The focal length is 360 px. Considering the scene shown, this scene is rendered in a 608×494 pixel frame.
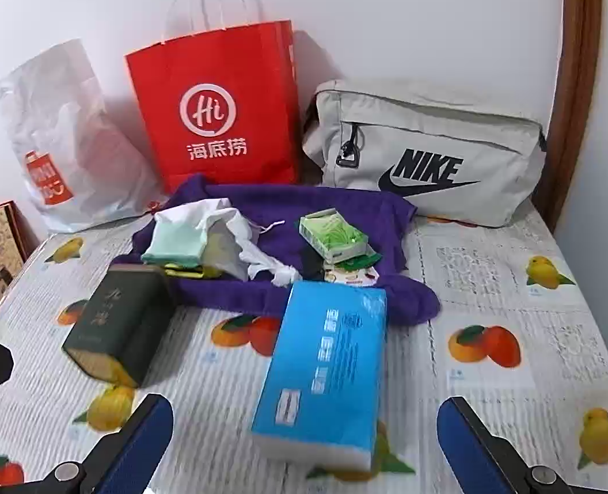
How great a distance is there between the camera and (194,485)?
9.15 inches

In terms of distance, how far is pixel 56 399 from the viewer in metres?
0.298

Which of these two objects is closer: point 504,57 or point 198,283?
point 198,283

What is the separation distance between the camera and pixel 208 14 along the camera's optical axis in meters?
0.489

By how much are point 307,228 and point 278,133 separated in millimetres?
174

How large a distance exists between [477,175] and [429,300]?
0.691 feet

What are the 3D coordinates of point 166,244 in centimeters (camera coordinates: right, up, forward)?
(-15.8, 0.6, 38.8)

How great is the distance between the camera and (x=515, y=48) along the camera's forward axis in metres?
0.473

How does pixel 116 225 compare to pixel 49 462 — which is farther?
pixel 116 225

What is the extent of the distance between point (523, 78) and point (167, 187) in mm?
667

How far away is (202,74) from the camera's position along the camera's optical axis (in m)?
0.448

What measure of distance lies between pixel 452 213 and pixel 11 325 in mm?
681

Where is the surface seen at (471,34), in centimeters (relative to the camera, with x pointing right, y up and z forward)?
(27.6, 37.3, 47.6)

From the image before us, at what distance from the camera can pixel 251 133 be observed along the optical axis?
1.657 ft

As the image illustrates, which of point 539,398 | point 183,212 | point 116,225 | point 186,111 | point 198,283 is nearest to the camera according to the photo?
point 539,398

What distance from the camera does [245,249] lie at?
1.365ft

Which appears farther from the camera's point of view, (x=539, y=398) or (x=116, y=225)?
(x=116, y=225)

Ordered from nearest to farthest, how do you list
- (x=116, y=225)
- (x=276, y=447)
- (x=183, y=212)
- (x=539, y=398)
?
(x=276, y=447), (x=539, y=398), (x=183, y=212), (x=116, y=225)

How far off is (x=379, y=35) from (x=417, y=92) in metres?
0.142

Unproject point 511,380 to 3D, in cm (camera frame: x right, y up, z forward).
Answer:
(20.4, -12.3, 28.5)

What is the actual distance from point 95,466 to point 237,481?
21.8 cm

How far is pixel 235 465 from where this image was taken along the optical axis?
9.73 inches

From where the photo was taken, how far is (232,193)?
53.5 centimetres
